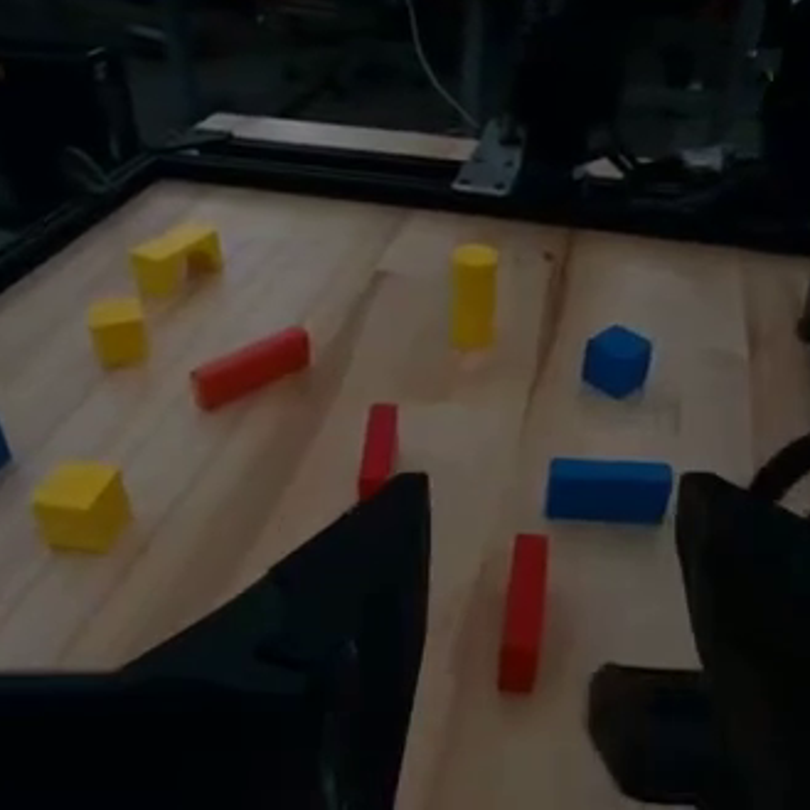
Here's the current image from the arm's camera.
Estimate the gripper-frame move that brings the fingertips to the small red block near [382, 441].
6.3 cm to the left; 11.7 cm down; 27.7 cm forward
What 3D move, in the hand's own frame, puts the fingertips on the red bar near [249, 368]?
15.1 cm to the left; 10.4 cm down; 35.4 cm forward
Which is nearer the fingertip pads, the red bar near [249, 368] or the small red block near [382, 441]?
the small red block
